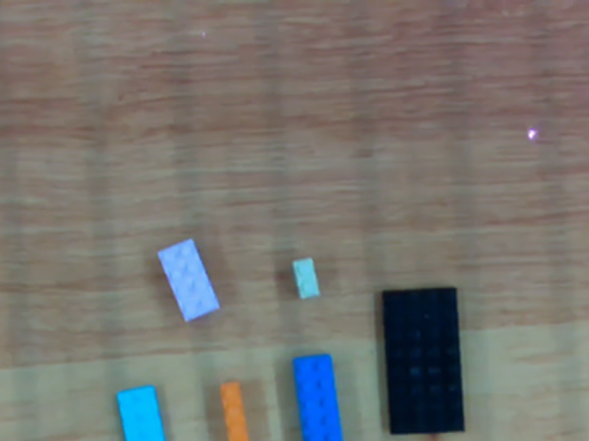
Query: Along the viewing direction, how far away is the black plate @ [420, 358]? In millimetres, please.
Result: Around 322mm
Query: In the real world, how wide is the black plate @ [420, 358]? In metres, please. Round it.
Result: Around 0.03m
